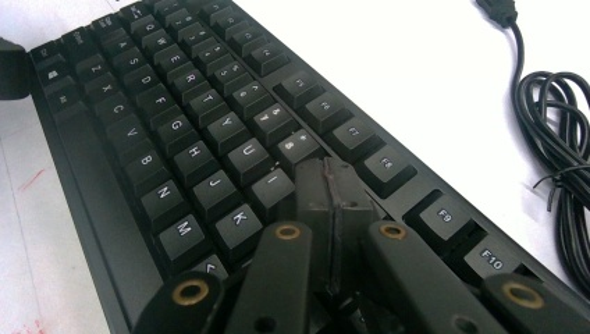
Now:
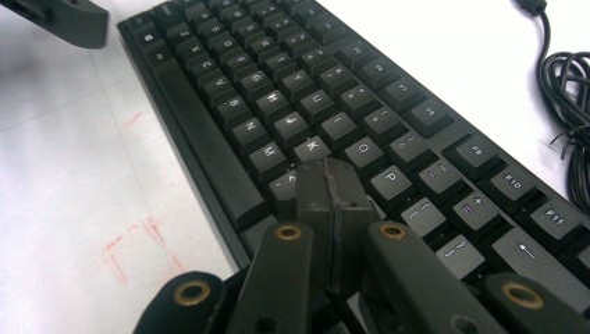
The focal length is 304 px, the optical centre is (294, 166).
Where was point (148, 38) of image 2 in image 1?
[52, 75]
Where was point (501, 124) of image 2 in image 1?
[476, 164]
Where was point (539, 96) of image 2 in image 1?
[516, 126]
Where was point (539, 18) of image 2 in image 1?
[510, 30]
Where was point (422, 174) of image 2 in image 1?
hidden
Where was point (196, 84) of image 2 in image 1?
[104, 135]
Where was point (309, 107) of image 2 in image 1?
[238, 163]
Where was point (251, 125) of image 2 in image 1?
[164, 192]
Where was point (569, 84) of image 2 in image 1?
[550, 110]
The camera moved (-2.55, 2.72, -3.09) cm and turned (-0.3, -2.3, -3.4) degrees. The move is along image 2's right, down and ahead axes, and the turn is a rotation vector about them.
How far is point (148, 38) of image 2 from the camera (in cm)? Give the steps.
Match in image 1: (52, 75)
Lens distortion: small
Corrected for the turn = (52, 75) rotated by (0.3, 2.3, 3.4) degrees = (77, 63)
Disparity in x = 77 - 148 = -71 px
Pixels from centre = 77 - 294 = -217 px
Depth = (focal length · move right - pixels from centre · move ahead) / disparity = (304 · (-2.55) - (-217) · (-3.09)) / (-71) = (-775.2 - 670.53) / (-71) = -1445.73 / (-71) = 20.4 cm
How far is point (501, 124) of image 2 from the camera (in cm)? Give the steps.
Match in image 1: (476, 164)
Lens distortion: small
Corrected for the turn = (476, 164) rotated by (0.3, 2.3, 3.4) degrees = (493, 174)
Disparity in y = 174 - 124 = 50 px
Pixels from centre = 174 - 166 = 8 px
Depth = (focal length · move down - pixels from centre · move ahead) / disparity = (304 · 2.72 - 8 · (-3.09)) / 50 = (826.88 - (-24.72)) / 50 = 851.6 / 50 = 17.0 cm
